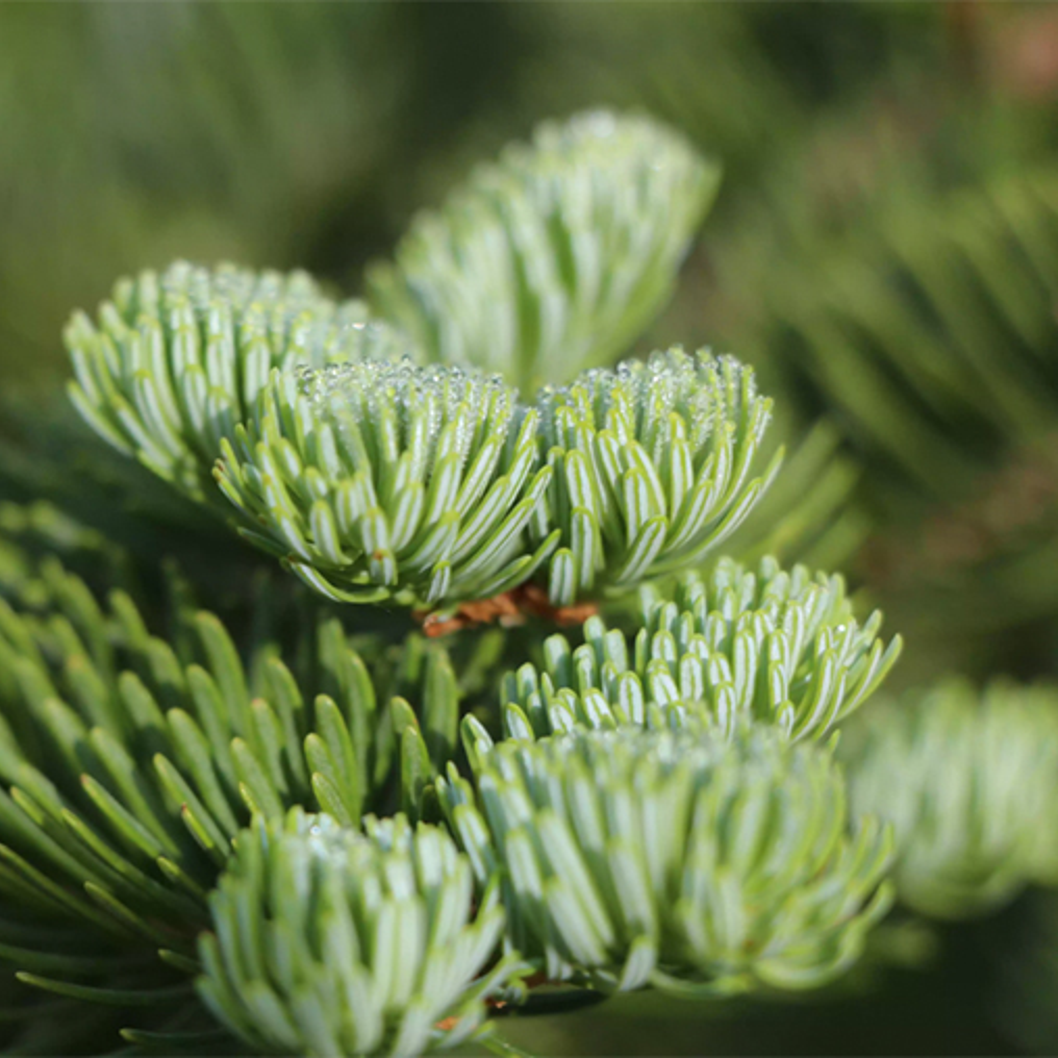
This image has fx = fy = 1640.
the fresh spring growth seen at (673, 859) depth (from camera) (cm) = 13.9
